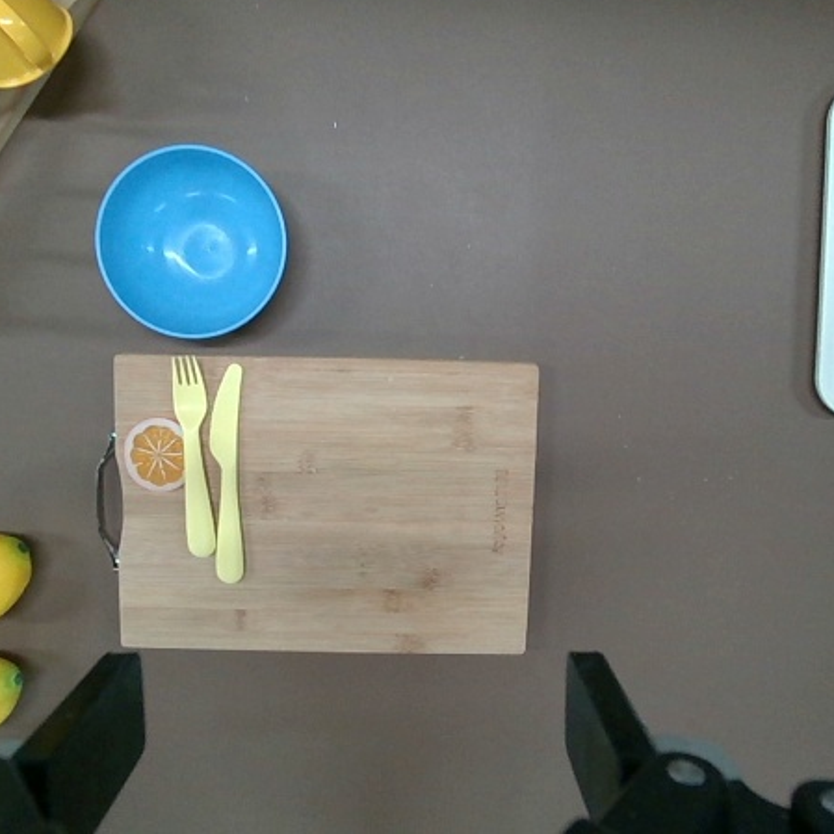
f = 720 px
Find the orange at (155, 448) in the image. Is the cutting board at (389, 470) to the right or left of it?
Right
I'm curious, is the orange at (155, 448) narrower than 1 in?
No
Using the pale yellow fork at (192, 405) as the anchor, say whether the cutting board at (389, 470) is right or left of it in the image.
Right
